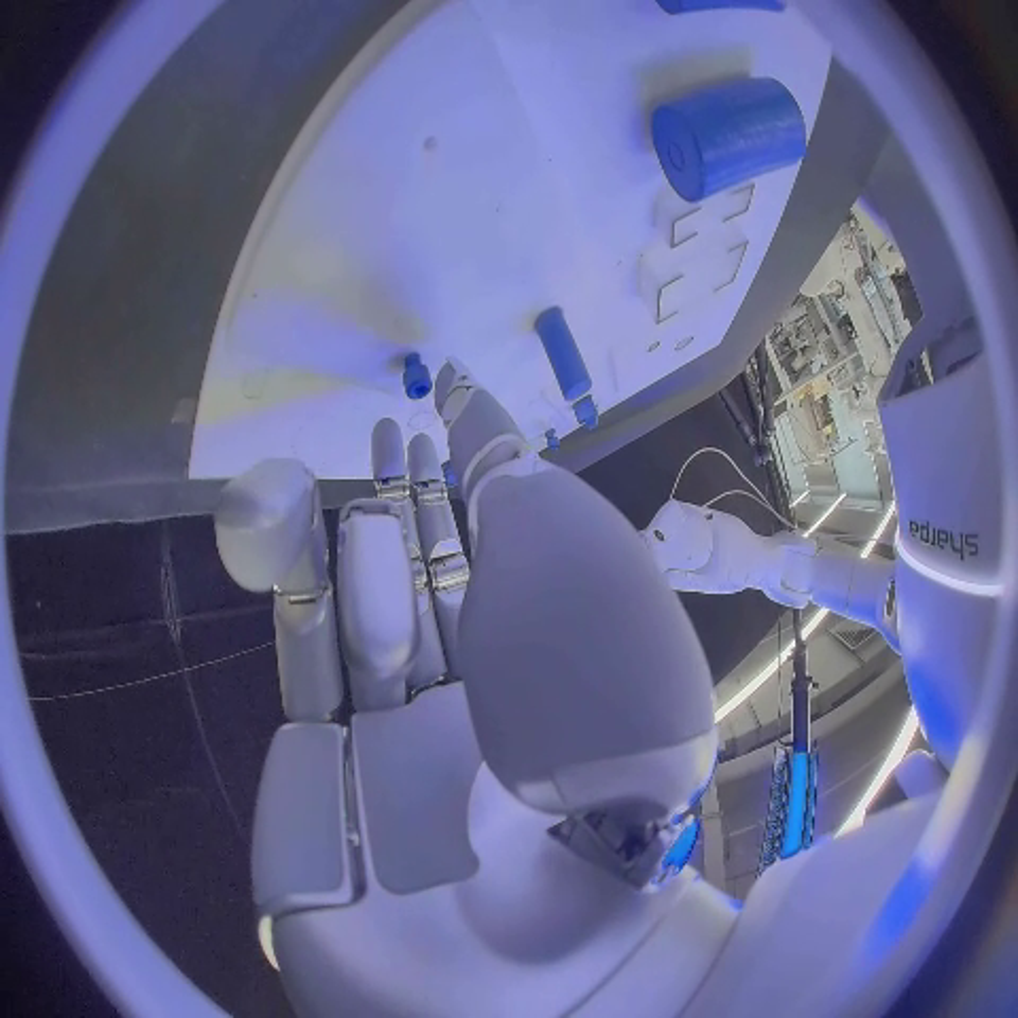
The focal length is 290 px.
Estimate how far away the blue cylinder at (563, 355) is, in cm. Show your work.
Physical span ~ 4.3 cm
Edge pixels: (545, 311), (580, 396)
Span in the image = sqrt((580 - 545)**2 + (396 - 311)**2) = 92 px
Depth = focal length * physical span / span in the image = 290 * 4.3 / 92 = 13.6 cm
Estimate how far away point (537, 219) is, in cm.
9.7
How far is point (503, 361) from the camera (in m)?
0.185
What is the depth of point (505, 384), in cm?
21.3
